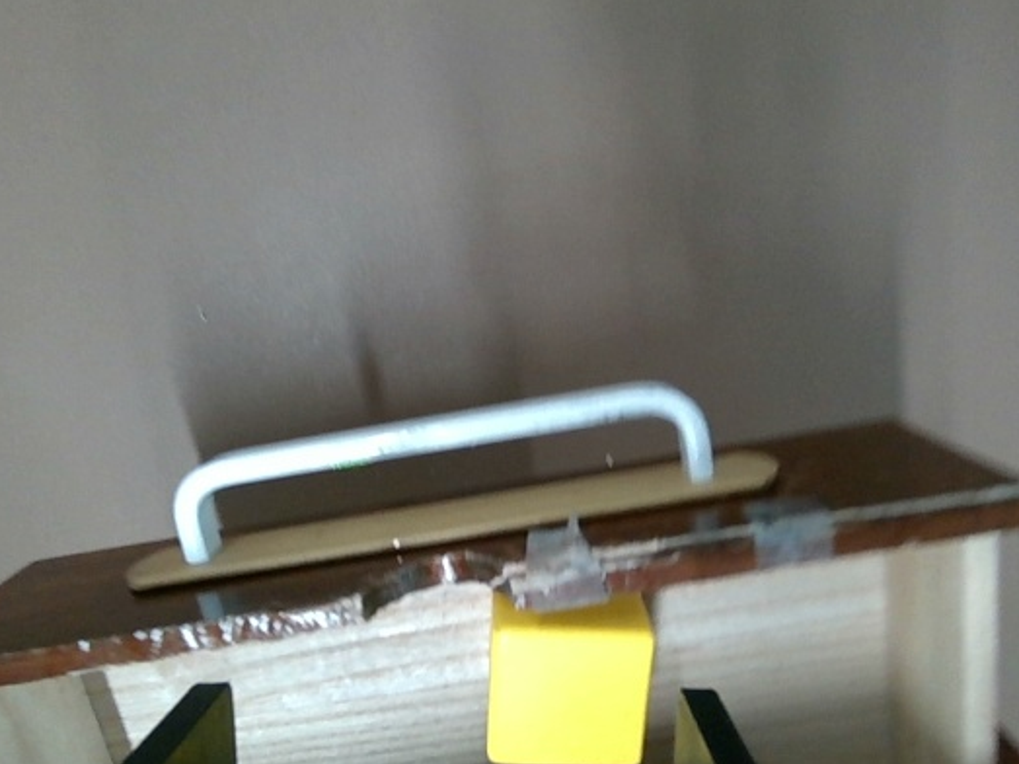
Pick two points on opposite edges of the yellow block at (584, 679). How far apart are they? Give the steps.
Physical size ≈ 4.8 cm
Endpoints: (489, 677), (649, 682)
Apparent size = √((649 − 489)² + (682 − 677)²) = 160 px
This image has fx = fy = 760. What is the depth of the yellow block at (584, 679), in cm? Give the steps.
Depth = focal length × physical size / apparent size = 760 × 4.8 / 160 = 22.8 cm
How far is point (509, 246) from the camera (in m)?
0.358
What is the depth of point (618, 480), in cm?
23.8
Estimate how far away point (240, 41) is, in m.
0.332
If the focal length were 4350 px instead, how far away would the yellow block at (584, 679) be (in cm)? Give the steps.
Depth = focal length × physical size / apparent size = 4350 × 4.8 / 160 = 130.5 cm
